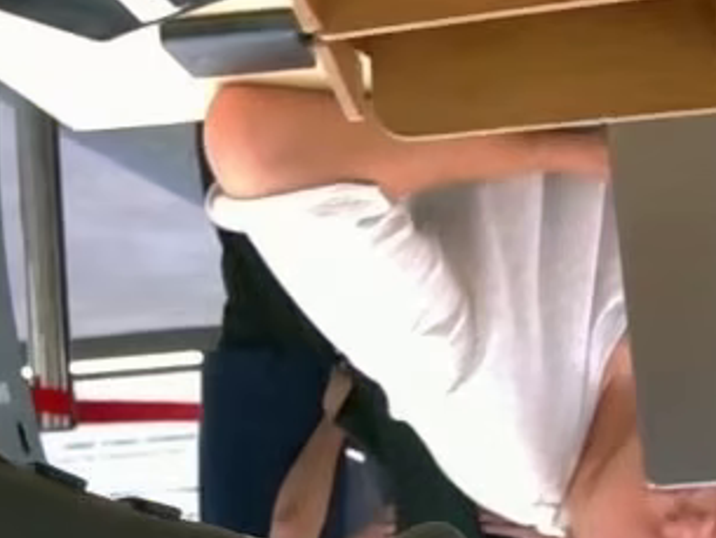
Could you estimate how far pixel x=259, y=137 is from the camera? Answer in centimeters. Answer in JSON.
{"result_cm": 69.8}
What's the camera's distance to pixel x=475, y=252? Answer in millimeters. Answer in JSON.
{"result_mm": 840}
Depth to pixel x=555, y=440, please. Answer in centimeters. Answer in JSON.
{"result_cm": 83.0}
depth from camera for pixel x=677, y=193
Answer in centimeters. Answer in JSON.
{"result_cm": 50.9}
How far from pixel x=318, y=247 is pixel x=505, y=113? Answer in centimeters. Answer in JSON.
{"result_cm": 42.4}
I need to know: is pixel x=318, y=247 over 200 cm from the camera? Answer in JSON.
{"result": false}
